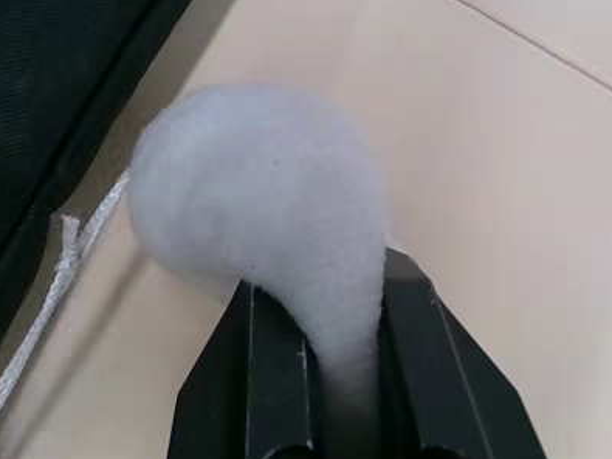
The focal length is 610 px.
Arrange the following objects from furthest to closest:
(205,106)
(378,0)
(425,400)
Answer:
(378,0), (205,106), (425,400)

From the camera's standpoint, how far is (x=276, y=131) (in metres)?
0.088

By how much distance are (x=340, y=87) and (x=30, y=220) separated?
69 mm

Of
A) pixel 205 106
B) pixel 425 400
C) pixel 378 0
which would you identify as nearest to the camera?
pixel 425 400

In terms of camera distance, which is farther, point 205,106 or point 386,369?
point 205,106

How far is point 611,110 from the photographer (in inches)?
6.24

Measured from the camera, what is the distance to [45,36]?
0.322ft

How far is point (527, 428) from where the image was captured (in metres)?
0.064

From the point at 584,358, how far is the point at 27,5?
0.127 m

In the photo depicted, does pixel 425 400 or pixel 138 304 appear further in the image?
pixel 138 304

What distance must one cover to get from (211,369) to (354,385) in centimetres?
1.6

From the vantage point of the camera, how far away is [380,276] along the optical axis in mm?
73

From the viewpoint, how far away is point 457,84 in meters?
0.147

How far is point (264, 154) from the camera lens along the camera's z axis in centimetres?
8.3

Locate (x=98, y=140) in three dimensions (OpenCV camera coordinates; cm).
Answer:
(-3.6, -1.5, 10.2)

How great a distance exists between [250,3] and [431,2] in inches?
1.96

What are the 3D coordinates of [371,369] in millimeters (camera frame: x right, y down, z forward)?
(7, 16, 69)

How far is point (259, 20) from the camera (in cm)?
13.2

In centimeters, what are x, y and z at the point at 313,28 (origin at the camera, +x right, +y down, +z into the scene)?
(0.2, -4.6, 13.8)

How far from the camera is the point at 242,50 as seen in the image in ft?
0.409

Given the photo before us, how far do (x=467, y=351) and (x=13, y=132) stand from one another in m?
0.076

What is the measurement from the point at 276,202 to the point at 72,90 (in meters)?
0.046

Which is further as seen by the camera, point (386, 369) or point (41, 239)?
point (41, 239)
